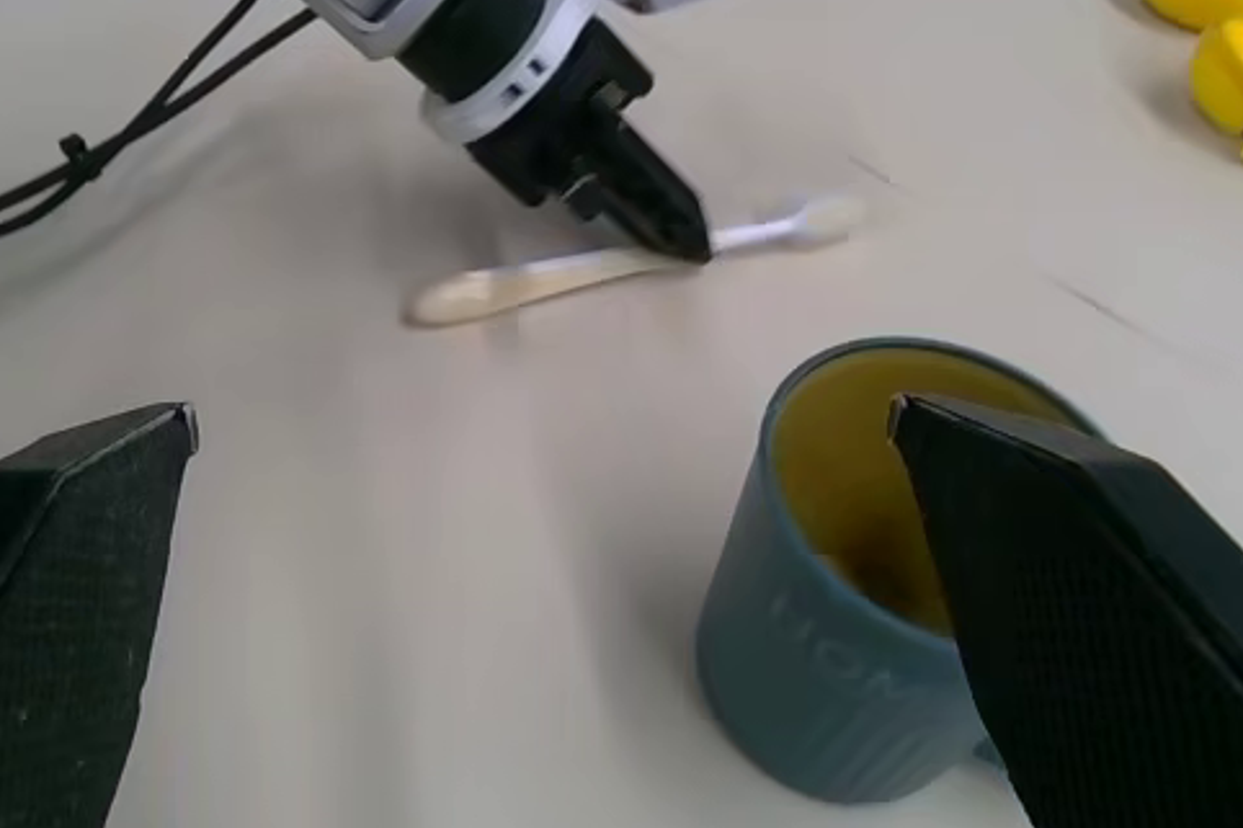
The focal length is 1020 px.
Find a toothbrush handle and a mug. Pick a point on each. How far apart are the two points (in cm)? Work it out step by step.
Toothbrush handle: at (475, 295), depth ≈ 35.9 cm
Mug: at (831, 677), depth ≈ 20.2 cm
Gap across the image ≈ 11.3 cm
Depth gap = 35.9 - 20.2 = 15.7 cm
Total distance = sqrt(gap across the image^2 + depth gap^2) = sqrt(11.3^2 + 15.7^2) = 19.3 cm
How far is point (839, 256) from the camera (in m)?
0.392
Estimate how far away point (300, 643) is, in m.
0.278
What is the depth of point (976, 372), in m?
0.218
